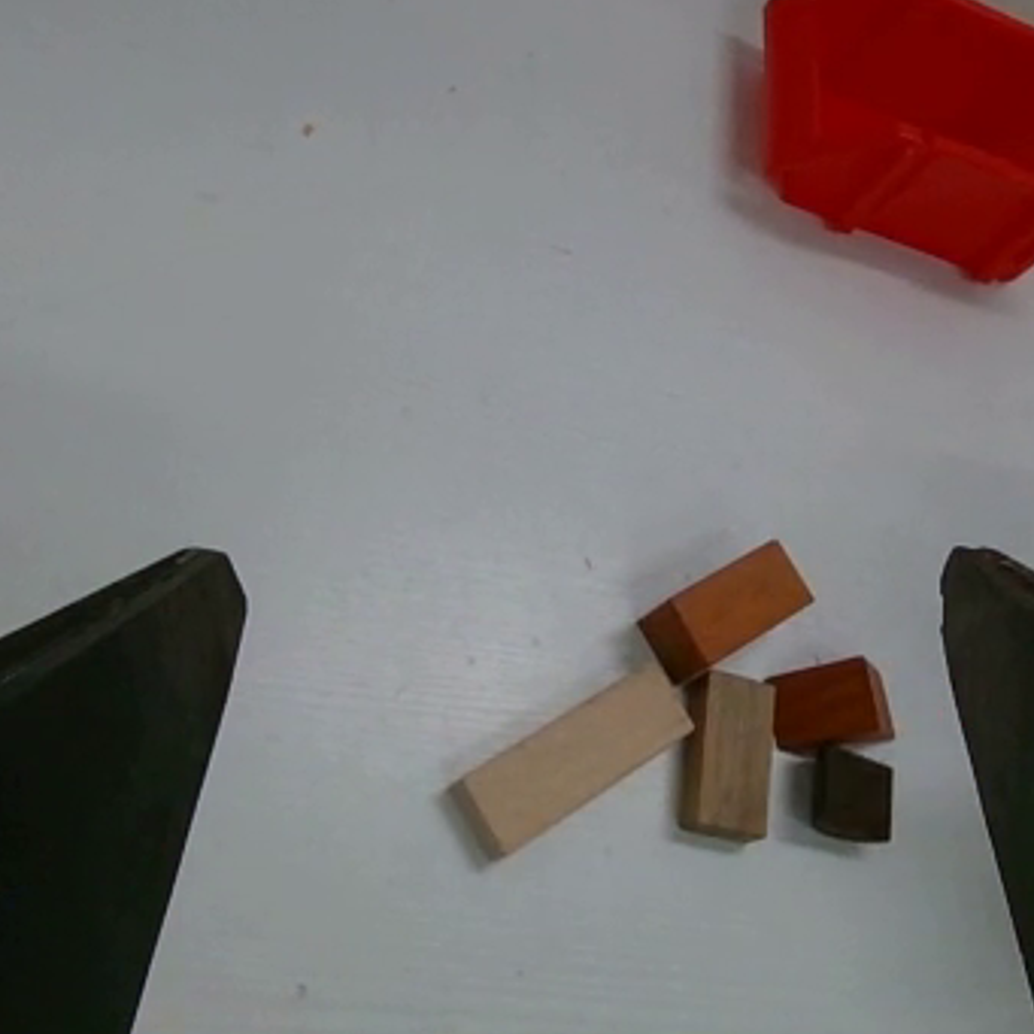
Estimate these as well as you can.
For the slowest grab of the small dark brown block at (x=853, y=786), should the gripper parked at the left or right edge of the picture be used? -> left
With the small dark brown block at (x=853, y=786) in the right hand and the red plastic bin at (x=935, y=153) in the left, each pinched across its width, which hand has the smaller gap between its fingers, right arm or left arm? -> right arm
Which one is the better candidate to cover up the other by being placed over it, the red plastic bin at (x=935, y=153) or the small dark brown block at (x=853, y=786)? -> the red plastic bin
